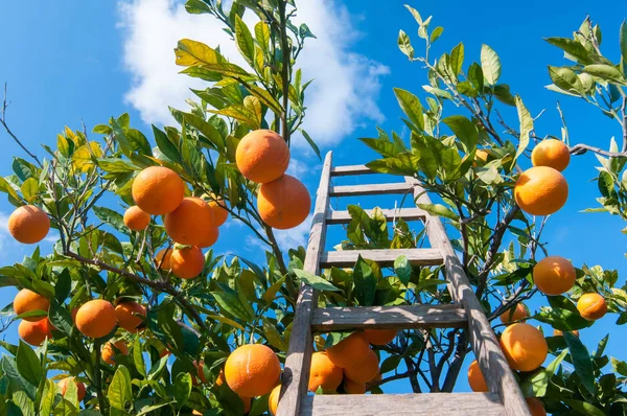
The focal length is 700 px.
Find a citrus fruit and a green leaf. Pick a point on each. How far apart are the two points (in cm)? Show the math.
Citrus fruit: at (158, 190), depth ≈ 100.1 cm
Green leaf: at (524, 126), depth ≈ 111.0 cm
Difference in the image plane ≈ 56.8 cm
Depth difference = 111.0 - 100.1 = 10.9 cm
Straight-line distance = √(difference in the image plane² + depth difference²) = √(56.8² + 10.9²) = 57.8 cm
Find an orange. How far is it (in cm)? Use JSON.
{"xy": [252, 370], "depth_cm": 96.9}
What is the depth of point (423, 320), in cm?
112.8
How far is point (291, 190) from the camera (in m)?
1.01
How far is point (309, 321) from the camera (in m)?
1.13
